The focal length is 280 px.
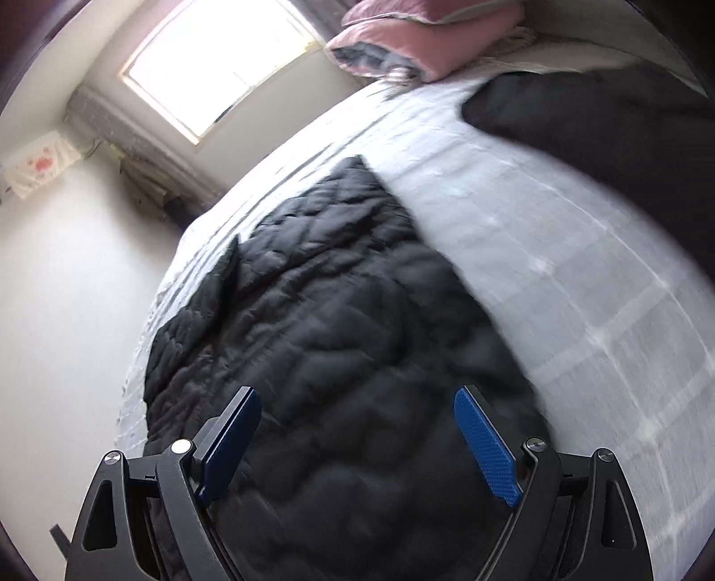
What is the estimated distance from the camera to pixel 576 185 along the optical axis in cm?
17.6

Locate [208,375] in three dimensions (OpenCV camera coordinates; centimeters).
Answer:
(-19.8, 7.9, 31.7)

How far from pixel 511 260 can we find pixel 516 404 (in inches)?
4.61

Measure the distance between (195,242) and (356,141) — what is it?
0.824 m

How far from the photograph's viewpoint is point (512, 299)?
0.572 ft

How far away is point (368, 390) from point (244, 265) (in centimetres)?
30.6

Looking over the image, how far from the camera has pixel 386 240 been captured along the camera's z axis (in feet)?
0.845

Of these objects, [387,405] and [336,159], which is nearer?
[387,405]

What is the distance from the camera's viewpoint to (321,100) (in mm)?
1792

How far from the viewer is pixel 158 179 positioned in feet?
5.280

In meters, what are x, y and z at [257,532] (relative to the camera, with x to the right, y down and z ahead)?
(-0.073, 0.155, 0.140)

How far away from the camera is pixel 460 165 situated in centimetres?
29.2

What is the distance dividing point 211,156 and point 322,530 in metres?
2.656

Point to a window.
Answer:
[224, 67]

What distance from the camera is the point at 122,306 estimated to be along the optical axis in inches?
53.86

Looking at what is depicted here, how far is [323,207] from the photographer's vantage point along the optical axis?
35.0cm

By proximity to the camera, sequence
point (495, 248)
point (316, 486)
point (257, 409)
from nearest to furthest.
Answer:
point (257, 409)
point (316, 486)
point (495, 248)

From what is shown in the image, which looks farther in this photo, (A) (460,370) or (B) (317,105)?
(B) (317,105)
